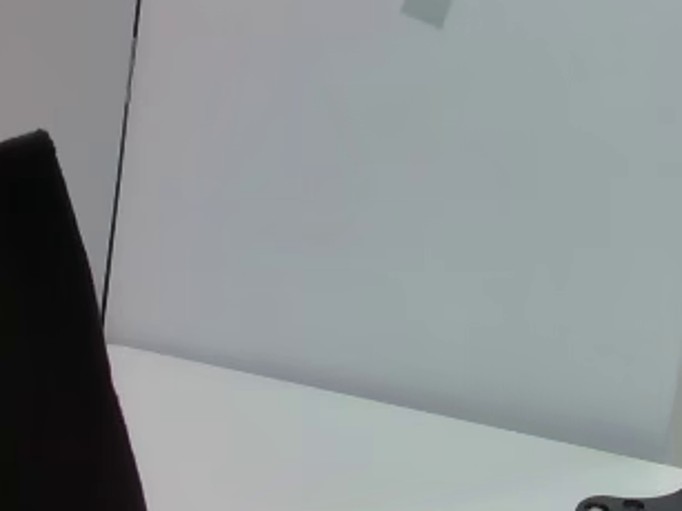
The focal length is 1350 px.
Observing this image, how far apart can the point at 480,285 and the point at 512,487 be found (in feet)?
0.591

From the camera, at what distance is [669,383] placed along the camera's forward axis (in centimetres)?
91.5

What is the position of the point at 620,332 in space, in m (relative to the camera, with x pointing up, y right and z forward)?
(-0.053, 0.192, 0.917)

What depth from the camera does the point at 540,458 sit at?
861 millimetres

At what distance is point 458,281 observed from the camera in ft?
3.050

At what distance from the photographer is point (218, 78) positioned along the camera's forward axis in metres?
0.931

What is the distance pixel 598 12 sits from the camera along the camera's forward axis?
34.95 inches

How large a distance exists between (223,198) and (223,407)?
0.511 ft

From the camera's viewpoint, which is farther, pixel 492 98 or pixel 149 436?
pixel 492 98

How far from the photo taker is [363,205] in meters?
0.932

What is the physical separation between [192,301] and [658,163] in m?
0.336

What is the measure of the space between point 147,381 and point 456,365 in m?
0.211

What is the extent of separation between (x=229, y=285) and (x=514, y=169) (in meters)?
0.215

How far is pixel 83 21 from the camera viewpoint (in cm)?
85.0

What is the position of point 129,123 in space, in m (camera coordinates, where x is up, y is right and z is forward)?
(0.090, -0.143, 0.938)

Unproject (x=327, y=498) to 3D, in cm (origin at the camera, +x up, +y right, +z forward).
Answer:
(-13.1, -0.7, 72.7)

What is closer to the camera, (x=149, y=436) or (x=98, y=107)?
(x=149, y=436)

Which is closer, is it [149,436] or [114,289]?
[149,436]

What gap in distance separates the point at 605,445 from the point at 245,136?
327mm

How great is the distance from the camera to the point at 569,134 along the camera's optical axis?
90.2cm

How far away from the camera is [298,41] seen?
3.021 ft
